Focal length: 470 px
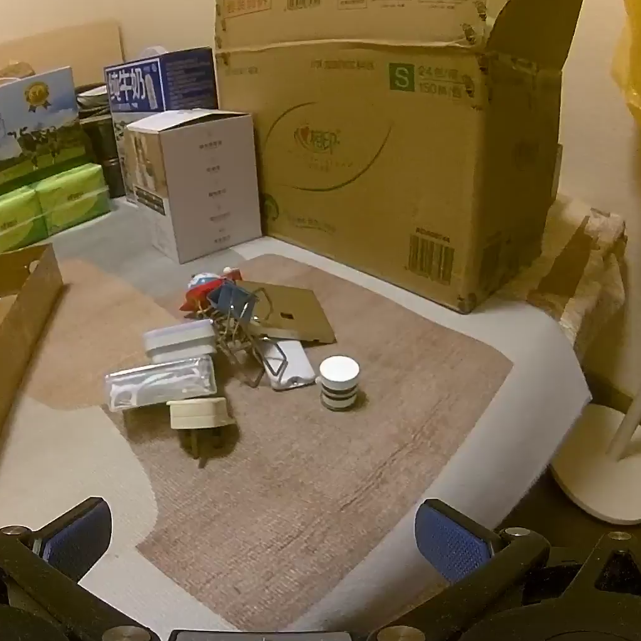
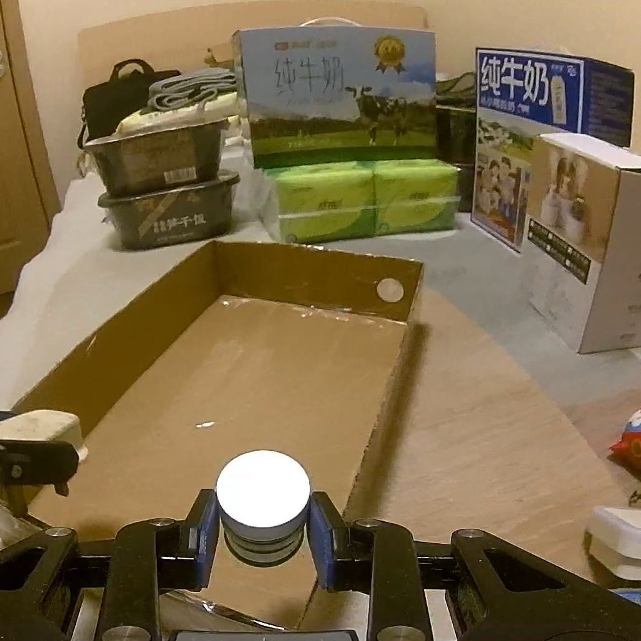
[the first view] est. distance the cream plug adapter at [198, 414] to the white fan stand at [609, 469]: 37 inches
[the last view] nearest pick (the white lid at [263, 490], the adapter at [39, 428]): The white lid
